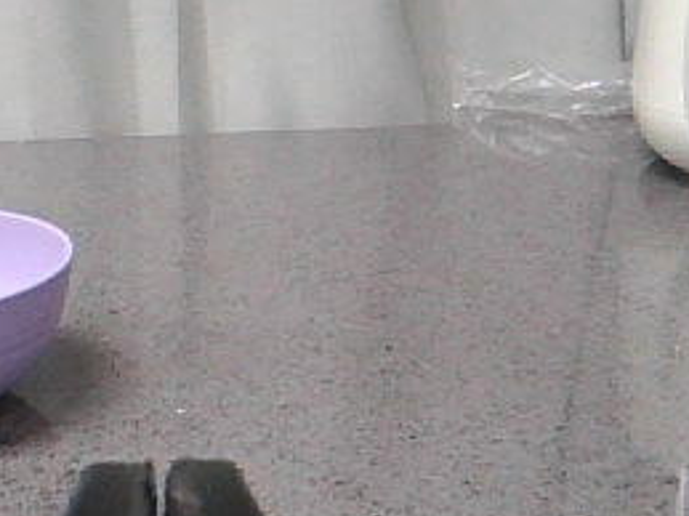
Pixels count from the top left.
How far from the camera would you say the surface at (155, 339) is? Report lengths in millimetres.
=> 548 millimetres
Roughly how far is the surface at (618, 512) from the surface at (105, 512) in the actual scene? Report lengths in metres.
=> 0.342 metres
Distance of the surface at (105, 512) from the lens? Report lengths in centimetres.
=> 10.3 centimetres
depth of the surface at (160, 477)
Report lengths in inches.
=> 16.3 inches
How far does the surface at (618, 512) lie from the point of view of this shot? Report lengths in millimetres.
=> 424 millimetres
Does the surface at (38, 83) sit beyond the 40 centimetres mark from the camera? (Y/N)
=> Y
